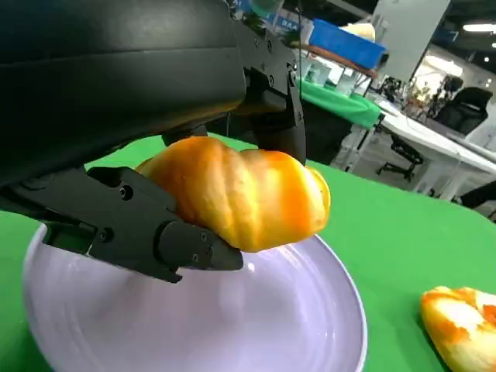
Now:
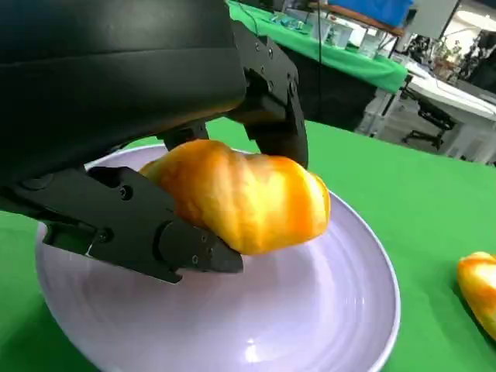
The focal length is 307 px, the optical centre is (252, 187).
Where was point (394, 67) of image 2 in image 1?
[368, 105]
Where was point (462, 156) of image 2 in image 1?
[431, 190]
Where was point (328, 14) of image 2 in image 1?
[308, 53]
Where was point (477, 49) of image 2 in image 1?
[444, 91]
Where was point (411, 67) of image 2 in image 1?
[384, 105]
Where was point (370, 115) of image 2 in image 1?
[345, 148]
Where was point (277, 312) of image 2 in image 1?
[252, 343]
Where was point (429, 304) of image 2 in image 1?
[395, 337]
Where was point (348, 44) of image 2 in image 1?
[326, 82]
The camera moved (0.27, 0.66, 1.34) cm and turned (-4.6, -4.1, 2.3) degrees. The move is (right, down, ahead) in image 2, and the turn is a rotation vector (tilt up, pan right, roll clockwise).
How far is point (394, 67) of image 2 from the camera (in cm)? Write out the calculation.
Same point in image 1: (368, 105)
Lens distortion: small
Corrected for the turn = (368, 105) rotated by (4.6, 4.1, -2.3) degrees = (393, 70)
Parallax in y = 70 - 67 = 3 px, too small to triangulate
Estimated depth ≈ 85.1 cm
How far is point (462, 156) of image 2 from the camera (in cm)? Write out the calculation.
Same point in image 1: (431, 190)
Lens distortion: small
Corrected for the turn = (431, 190) rotated by (4.6, 4.1, -2.3) degrees = (462, 157)
Parallax in y = 157 - 156 = 1 px, too small to triangulate
Estimated depth ≈ 109.9 cm
